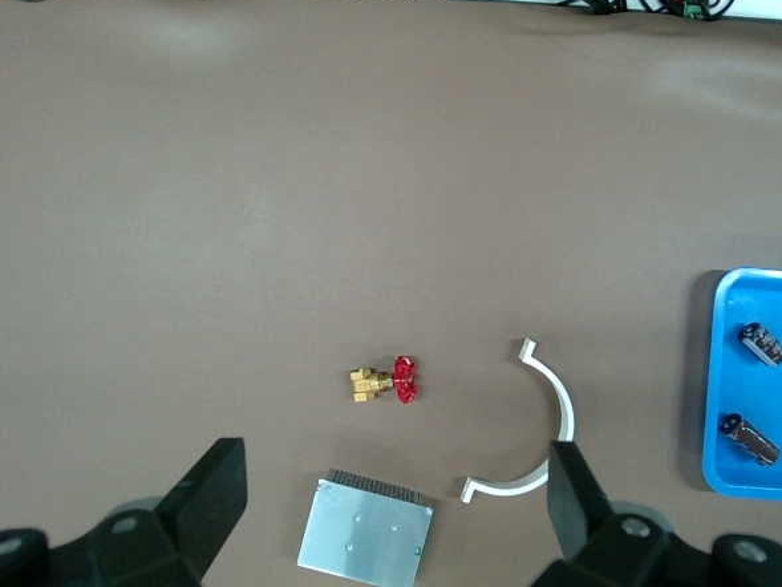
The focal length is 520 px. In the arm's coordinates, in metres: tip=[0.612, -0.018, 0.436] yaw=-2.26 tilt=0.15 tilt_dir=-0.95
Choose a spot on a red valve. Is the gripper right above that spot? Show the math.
Red valve: pixel (405, 375)
Spot straight below the gripper: (407, 348)
Gap right in the picture ~ -0.002 m
Gap up in the picture ~ -0.025 m
Picture right, in the arm's axes = (cos(yaw), sin(yaw)) = (cos(-2.26), sin(-2.26)) = (-0.636, -0.772)
Picture up, in the arm's axes = (-sin(yaw), cos(yaw)) = (0.772, -0.636)
Move = gap right * picture right + gap up * picture up = -0.002 * (-0.636, -0.772) + (-0.025) * (0.772, -0.636) = (-0.018, 0.017) m
New position = tip + move = (0.612, -0.018) + (-0.018, 0.017) = (0.594, -0.001) m
Length of the move = sqrt((-0.018)**2 + 0.017**2) = 0.025 m
Lined up (within 0.02 m)? 0.025 >= 0.02, so no
